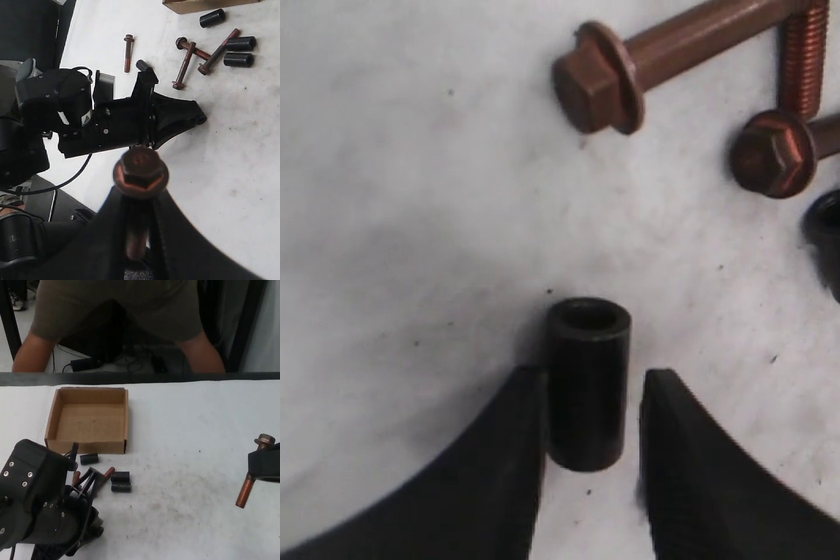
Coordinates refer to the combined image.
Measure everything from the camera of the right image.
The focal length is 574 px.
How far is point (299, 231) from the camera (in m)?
0.089
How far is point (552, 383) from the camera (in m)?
0.118
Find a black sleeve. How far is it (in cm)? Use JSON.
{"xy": [587, 352], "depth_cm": 11.1}
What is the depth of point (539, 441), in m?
0.107
